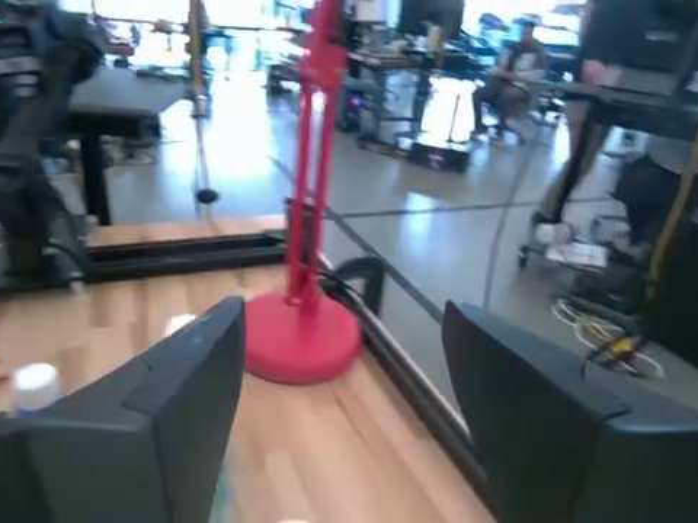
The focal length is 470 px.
[request] Is the white cap located at (35, 379) beyond where the jaws end up after a 0.25 metres advance along their pointing direction? Return a boolean.
[reply] False
[request] Give me the side offset to the white cap located at (35, 379), measured from the fingertips.
[reply] Left 0.197 metres
[request] For the tool to point directly at the white cap located at (35, 379), does it move up or down in the camera picture?
[reply] Down
